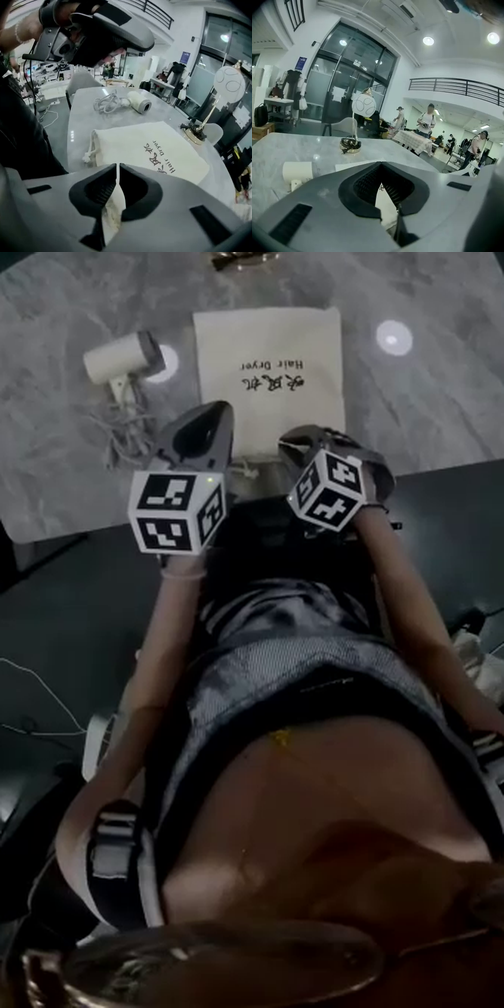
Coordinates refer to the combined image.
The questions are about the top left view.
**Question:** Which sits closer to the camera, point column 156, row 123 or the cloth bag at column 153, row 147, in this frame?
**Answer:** The cloth bag at column 153, row 147.

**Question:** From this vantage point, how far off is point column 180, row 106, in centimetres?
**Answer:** 265.2 cm.

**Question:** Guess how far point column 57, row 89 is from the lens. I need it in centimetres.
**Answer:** 170.6 cm.

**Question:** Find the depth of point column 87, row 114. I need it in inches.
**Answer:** 10.3 in.

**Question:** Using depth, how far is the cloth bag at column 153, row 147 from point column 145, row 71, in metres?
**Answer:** 3.624 m.

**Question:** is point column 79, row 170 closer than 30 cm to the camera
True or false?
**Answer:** True.

